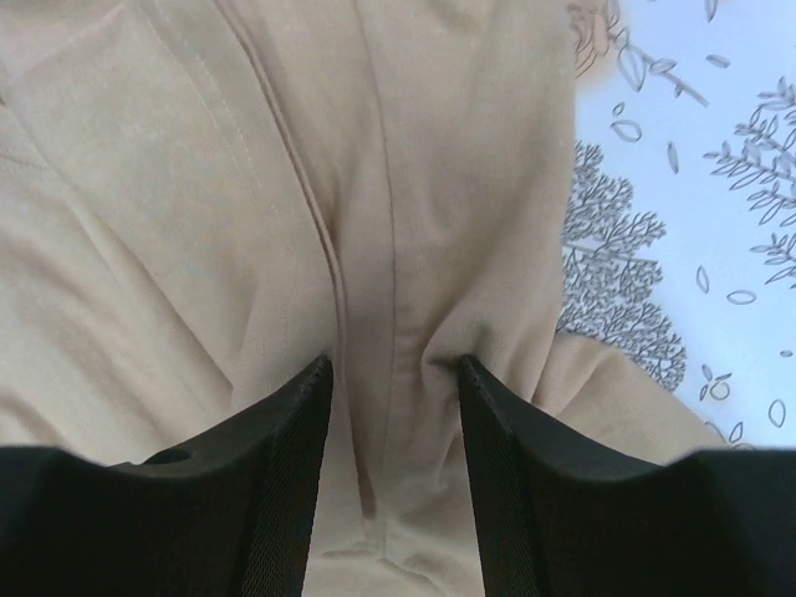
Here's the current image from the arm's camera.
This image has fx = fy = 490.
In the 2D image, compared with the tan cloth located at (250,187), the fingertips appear lower.
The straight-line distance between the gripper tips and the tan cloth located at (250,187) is 0.07m.
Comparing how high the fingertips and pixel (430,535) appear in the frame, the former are higher.
